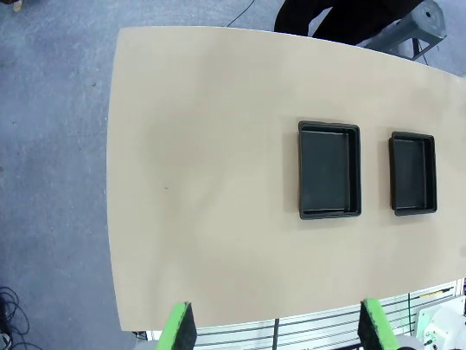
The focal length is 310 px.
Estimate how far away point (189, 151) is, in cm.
54.9
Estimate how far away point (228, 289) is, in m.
0.591
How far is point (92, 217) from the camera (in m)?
1.272
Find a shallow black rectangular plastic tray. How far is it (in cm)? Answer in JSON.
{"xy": [329, 146], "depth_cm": 63.3}
